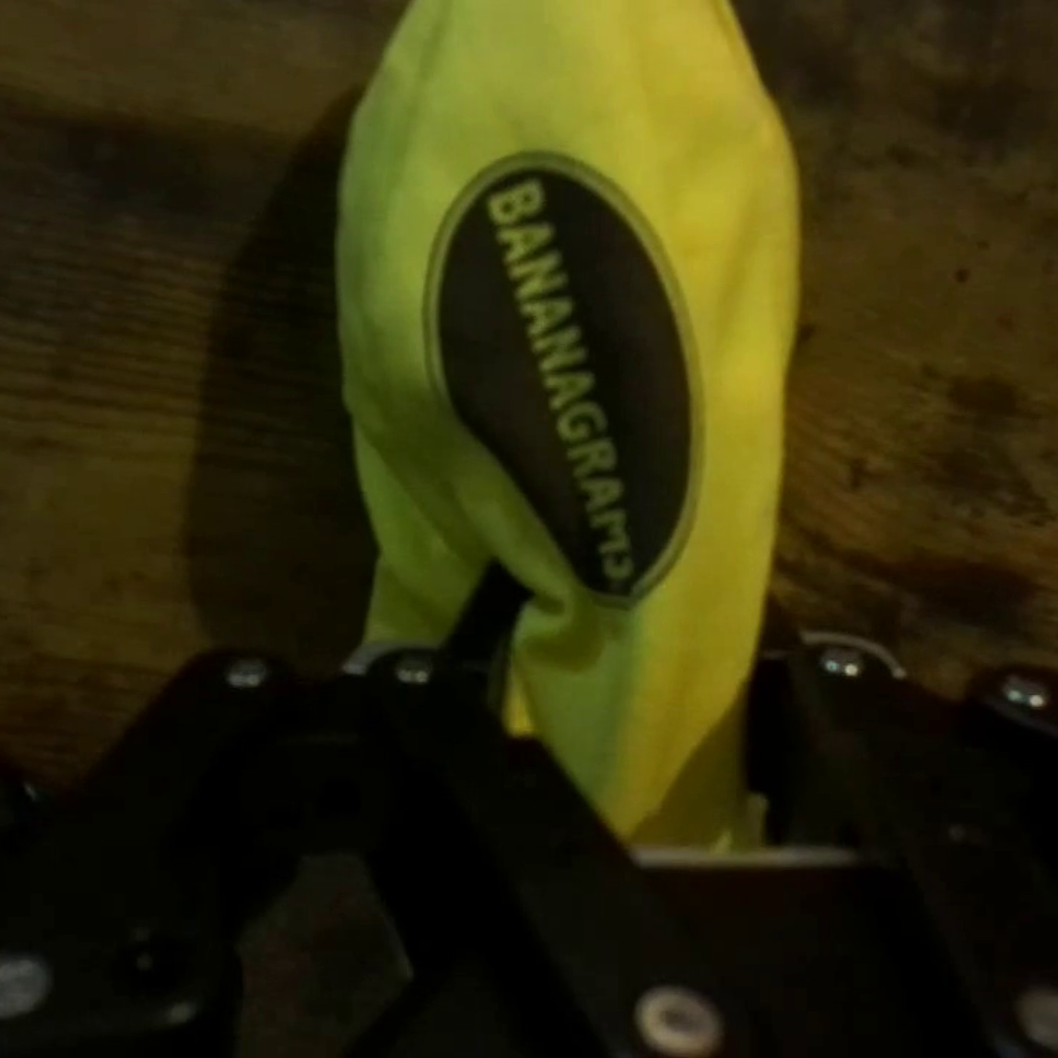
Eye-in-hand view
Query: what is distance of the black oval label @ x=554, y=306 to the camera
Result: 12.6 cm.
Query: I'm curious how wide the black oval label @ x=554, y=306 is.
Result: 2.8 cm.
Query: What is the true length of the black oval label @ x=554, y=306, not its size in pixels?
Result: 4.5 cm.
